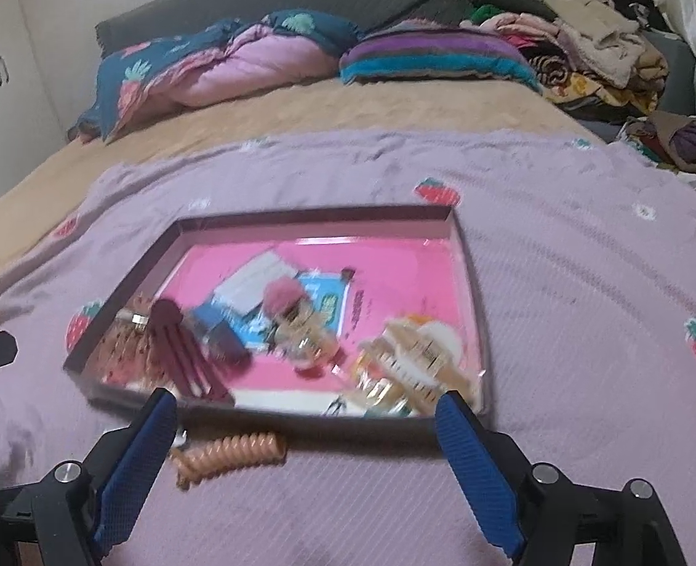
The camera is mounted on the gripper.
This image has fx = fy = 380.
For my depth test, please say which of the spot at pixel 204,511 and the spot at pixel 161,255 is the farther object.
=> The spot at pixel 161,255.
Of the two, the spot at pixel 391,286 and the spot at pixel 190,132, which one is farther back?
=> The spot at pixel 190,132.
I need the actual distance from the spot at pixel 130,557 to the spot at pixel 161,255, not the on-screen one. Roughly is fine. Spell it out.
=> Thirty centimetres.
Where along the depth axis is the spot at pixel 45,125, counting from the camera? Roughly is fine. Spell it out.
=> One hundred ninety-three centimetres.
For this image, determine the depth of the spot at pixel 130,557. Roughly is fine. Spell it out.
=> Fifteen centimetres.
